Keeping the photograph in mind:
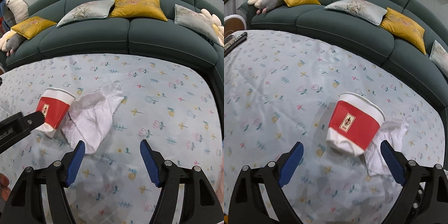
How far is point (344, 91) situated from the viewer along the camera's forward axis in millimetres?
215

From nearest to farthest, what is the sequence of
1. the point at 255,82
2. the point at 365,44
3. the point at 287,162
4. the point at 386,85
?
the point at 287,162 → the point at 255,82 → the point at 386,85 → the point at 365,44

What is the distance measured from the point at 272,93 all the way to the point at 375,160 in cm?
23.4

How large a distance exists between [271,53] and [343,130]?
0.279 m

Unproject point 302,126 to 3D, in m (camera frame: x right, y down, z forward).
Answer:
(-0.057, 0.025, 0.172)

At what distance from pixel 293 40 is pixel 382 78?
290 mm

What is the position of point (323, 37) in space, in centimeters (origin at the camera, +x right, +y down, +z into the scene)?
(-8.9, -49.9, 58.0)

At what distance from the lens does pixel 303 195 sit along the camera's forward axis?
0.127 meters

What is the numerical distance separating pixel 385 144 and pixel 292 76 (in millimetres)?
211

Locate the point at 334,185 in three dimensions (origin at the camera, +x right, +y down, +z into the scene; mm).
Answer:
(-4, 119, 143)

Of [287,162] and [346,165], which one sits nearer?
[287,162]

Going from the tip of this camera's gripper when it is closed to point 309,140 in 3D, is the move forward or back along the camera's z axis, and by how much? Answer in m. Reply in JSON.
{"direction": "forward", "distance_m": 0.035}

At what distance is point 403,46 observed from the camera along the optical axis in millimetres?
515

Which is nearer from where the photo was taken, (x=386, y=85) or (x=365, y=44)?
(x=386, y=85)

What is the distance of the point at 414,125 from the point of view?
0.219m

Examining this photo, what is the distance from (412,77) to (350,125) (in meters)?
0.682

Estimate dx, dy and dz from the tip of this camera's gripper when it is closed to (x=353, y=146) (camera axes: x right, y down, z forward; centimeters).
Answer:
(1.8, 1.5, 1.3)

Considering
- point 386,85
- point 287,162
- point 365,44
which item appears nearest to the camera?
point 287,162

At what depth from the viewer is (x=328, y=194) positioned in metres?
0.135

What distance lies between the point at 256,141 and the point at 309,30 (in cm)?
73.9

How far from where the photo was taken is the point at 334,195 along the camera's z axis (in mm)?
136

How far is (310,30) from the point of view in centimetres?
55.8

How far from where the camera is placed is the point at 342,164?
0.160m

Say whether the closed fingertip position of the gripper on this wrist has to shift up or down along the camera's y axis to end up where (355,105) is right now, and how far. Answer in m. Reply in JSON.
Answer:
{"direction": "up", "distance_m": 0.045}

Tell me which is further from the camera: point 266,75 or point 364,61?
point 364,61

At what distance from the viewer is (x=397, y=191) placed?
0.487ft

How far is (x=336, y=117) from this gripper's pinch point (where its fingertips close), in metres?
0.041
